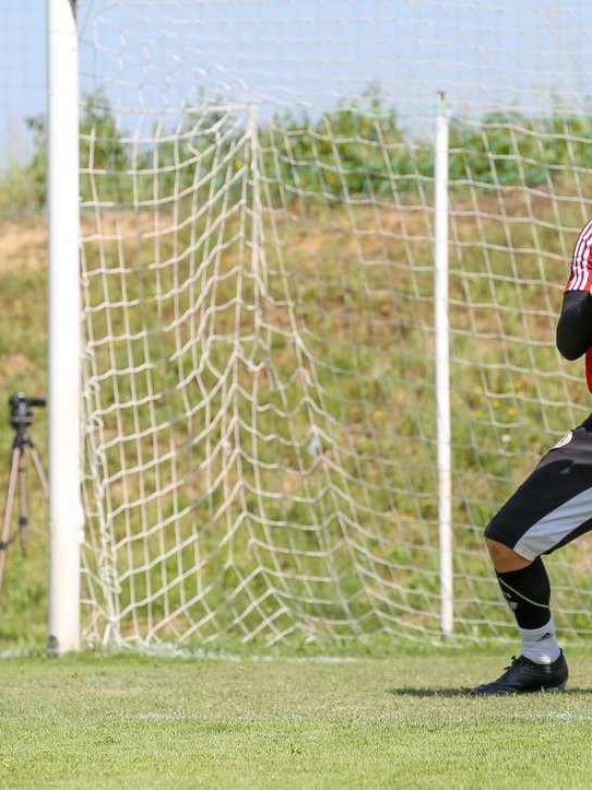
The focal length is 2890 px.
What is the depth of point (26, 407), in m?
18.156
